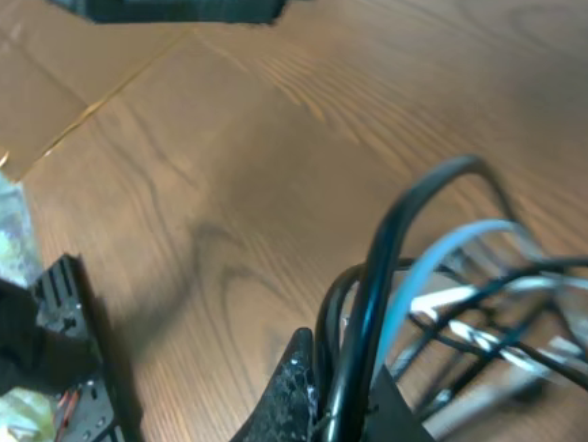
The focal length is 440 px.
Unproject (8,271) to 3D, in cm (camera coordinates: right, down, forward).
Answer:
(-63.1, 11.1, 101.3)

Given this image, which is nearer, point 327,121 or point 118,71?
point 327,121

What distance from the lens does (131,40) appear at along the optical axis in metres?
0.885

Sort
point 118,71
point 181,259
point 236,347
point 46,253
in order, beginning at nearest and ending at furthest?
point 236,347, point 181,259, point 46,253, point 118,71

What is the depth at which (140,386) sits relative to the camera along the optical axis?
49.1 cm

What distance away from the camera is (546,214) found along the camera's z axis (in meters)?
0.375

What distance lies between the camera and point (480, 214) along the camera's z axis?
40.5 centimetres

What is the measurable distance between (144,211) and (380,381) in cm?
62.8

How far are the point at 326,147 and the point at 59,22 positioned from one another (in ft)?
1.954

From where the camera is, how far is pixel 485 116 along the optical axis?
0.460m

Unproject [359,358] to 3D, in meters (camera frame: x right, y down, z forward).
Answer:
(0.011, 0.022, 0.071)

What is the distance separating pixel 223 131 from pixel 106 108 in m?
0.365

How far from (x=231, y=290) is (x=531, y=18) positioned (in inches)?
18.67

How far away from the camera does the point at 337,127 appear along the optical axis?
558 millimetres

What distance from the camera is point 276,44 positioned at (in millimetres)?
730

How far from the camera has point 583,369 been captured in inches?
12.03

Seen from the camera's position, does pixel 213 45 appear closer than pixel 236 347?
No

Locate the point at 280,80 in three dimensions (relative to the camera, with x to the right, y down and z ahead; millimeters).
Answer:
(-20, -213, 669)

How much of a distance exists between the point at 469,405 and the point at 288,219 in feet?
0.893

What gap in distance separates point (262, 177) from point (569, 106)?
354 millimetres

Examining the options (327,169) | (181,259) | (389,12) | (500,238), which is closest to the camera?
(500,238)

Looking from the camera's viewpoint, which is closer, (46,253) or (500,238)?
(500,238)

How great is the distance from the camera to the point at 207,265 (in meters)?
0.538
